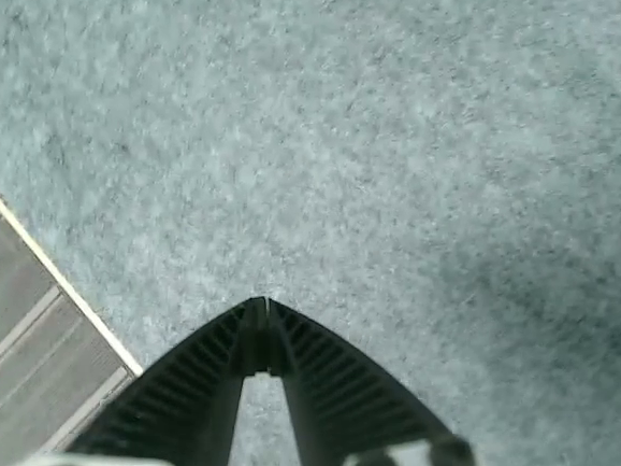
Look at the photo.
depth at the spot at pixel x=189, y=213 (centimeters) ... 25.7
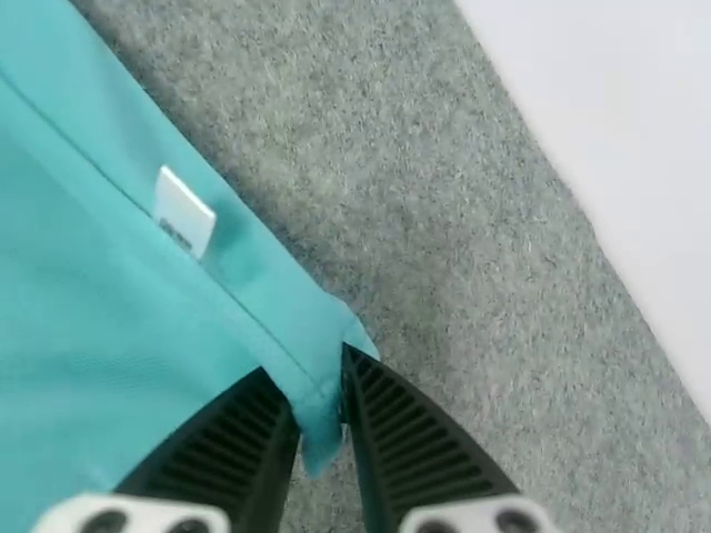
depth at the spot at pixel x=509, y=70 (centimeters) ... 25.4
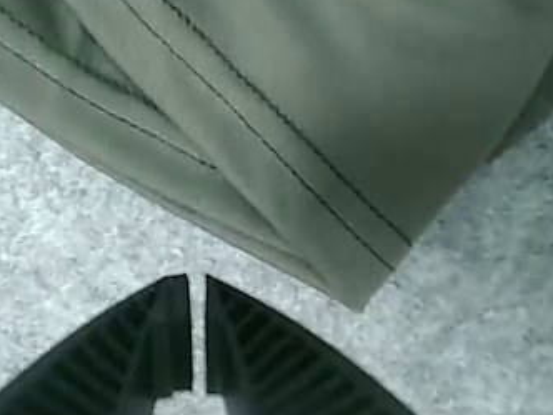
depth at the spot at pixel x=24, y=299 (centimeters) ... 18.3
